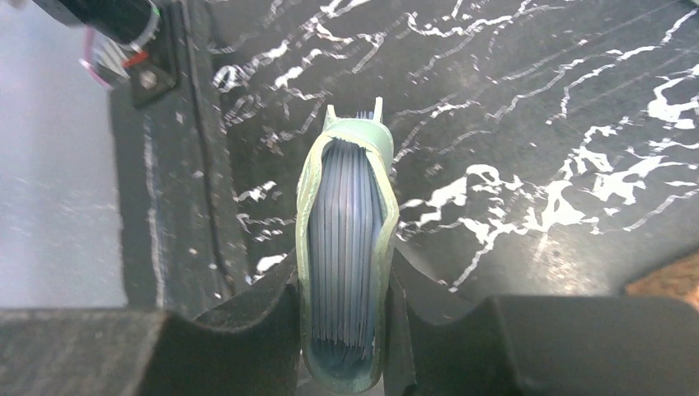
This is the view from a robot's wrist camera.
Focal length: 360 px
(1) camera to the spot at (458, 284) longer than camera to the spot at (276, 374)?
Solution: yes
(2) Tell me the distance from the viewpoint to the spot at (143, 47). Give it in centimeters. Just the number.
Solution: 41.7
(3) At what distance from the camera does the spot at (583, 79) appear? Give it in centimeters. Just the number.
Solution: 23.2
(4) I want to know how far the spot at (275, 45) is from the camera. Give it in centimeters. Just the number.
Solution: 34.7
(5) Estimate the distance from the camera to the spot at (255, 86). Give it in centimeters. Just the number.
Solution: 34.8
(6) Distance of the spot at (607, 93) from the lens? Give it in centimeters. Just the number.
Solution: 22.5
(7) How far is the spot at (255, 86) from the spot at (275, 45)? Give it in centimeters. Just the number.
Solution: 4.4
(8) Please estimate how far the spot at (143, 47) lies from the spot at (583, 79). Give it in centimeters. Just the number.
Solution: 44.9
